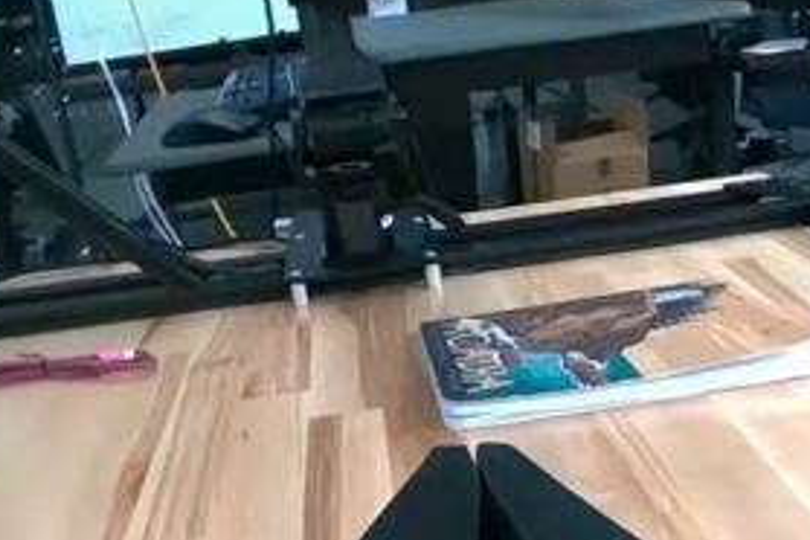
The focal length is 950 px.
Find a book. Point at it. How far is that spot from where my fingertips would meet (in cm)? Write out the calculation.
Where the fingertips would meet: at (484, 479), depth ~ 10.9 cm
Book: at (680, 338), depth ~ 56.1 cm
Ahead = object depth - fingertip depth = 56.1 - 10.9 = 45.2 cm
Right of the fingertips ~ 16.0 cm
Down from the fingertips ~ -0.7 cm
Total distance = sqrt(ahead**2 + right**2 + down**2) = sqrt(45.2**2 + 16.0**2 + (-0.7)**2) = 48.0 cm
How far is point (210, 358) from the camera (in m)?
0.652
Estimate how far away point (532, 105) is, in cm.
314.6
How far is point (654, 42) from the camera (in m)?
1.081
